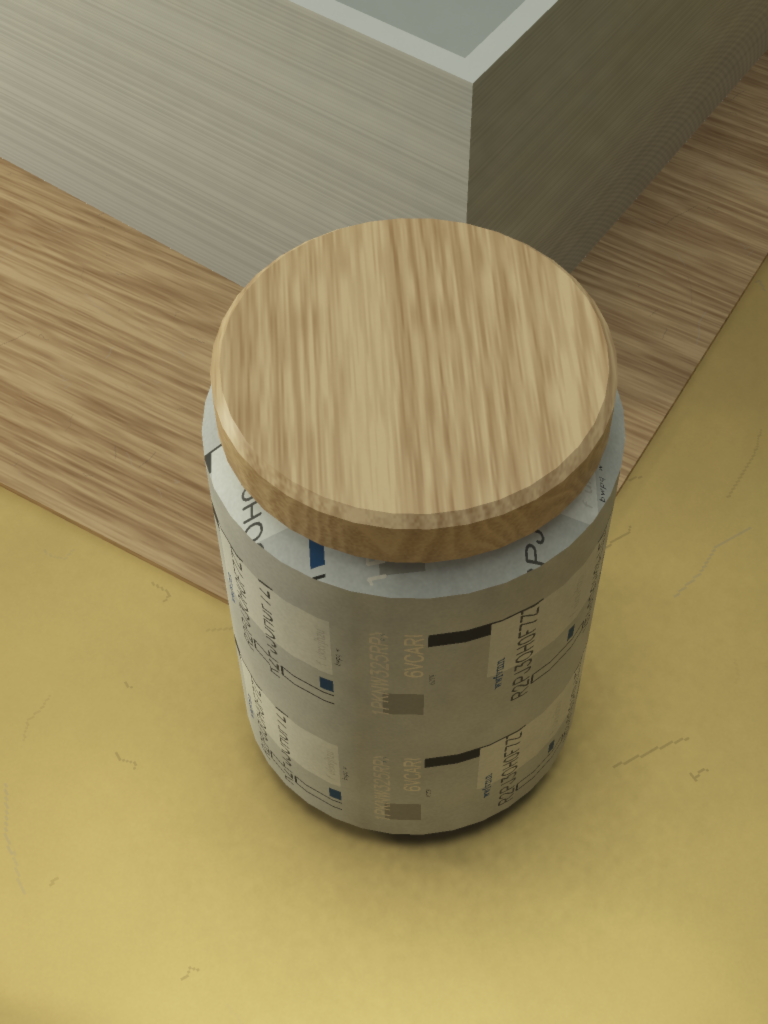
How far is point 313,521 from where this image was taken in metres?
0.290

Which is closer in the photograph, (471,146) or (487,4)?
(471,146)

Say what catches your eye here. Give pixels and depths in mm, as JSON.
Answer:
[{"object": "jar", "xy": [412, 514], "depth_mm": 283}]

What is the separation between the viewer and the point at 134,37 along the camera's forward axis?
1.454 feet

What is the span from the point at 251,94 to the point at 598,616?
0.172 metres

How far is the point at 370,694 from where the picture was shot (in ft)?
1.081

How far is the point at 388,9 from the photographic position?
1.892ft

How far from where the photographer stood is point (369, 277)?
317 mm

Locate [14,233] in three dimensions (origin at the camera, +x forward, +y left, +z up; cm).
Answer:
(51.5, 12.2, 9.2)

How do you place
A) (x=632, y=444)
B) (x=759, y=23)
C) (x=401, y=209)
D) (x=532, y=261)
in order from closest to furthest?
(x=532, y=261) < (x=401, y=209) < (x=632, y=444) < (x=759, y=23)

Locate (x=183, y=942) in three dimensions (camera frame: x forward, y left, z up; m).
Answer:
(0.379, 0.049, -0.104)

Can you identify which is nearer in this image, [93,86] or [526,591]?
[526,591]

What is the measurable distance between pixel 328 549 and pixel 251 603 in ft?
0.126

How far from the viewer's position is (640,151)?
0.503 metres

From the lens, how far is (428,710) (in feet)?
1.093

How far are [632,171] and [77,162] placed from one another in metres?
0.180

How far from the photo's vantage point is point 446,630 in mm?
307

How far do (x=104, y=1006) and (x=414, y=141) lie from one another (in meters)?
0.227
